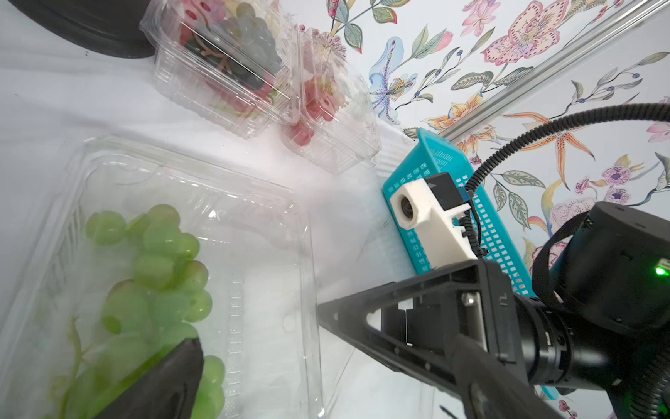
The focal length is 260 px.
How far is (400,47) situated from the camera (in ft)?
1.541

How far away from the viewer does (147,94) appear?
0.697 feet

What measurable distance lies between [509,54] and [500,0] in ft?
0.512

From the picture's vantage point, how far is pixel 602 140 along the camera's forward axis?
0.558m

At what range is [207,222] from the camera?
0.205 metres

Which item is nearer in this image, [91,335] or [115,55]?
[91,335]

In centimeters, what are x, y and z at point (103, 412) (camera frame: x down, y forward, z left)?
(4.6, 6.2, 5.6)

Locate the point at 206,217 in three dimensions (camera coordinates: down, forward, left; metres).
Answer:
(0.006, 0.206, 0.104)

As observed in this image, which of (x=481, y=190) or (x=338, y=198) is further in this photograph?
(x=481, y=190)

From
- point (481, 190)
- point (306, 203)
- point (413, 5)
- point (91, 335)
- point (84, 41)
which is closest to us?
point (91, 335)

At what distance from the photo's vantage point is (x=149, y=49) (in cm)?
22.3

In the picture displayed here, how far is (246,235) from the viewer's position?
22.5 cm

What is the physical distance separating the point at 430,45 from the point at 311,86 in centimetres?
33.2

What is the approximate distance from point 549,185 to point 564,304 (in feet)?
1.887

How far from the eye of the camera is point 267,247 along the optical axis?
23.6 cm

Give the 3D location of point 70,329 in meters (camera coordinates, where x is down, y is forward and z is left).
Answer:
(0.057, 0.129, 0.136)

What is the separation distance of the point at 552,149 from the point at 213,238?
2.441 feet

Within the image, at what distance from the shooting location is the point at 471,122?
0.720 m

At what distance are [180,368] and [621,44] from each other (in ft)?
2.888

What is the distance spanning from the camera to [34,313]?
0.123 meters

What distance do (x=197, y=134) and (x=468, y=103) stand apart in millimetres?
673

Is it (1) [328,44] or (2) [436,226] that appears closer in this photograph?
(2) [436,226]

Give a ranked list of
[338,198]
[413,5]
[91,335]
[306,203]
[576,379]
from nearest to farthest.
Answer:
1. [91,335]
2. [576,379]
3. [306,203]
4. [338,198]
5. [413,5]
